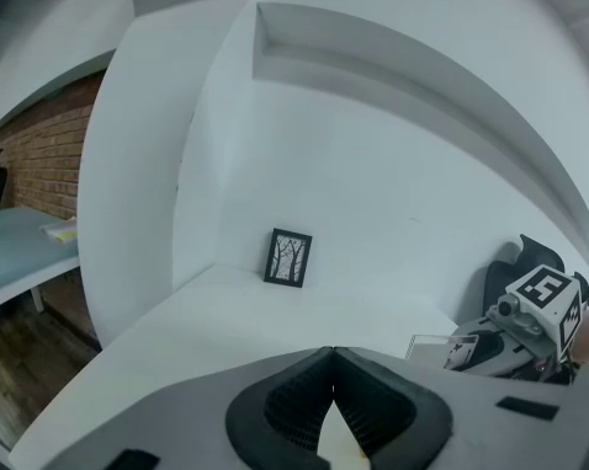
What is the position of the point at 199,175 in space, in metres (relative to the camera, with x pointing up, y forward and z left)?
(0.135, 0.406, 0.215)

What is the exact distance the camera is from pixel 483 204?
0.460 meters

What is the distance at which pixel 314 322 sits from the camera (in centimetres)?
37.2

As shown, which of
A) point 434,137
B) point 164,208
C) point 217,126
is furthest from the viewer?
point 434,137

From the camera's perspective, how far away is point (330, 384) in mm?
85

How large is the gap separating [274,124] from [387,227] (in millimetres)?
438

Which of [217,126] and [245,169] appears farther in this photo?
[245,169]

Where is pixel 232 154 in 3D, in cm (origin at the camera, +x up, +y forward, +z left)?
(22.7, 51.4, 17.8)

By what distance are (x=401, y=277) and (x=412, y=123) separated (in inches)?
19.35

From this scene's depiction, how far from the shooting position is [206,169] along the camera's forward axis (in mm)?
427

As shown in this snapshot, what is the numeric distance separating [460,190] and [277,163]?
588mm

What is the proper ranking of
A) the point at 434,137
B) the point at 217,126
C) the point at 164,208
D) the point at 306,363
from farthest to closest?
the point at 434,137
the point at 217,126
the point at 164,208
the point at 306,363

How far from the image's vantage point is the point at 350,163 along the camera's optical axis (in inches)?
19.39

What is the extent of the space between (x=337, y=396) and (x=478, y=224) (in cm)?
75.5

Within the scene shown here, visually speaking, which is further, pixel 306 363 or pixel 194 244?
pixel 194 244

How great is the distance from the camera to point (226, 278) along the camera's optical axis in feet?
1.581

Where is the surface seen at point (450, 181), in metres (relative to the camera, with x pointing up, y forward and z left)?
(0.190, 0.466, -0.489)

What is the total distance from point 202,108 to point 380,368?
0.482m

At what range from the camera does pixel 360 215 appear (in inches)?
20.12

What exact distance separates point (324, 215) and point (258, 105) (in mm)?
373

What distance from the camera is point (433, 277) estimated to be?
20.31 inches

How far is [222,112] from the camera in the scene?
16.19 inches

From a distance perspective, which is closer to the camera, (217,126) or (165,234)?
(165,234)
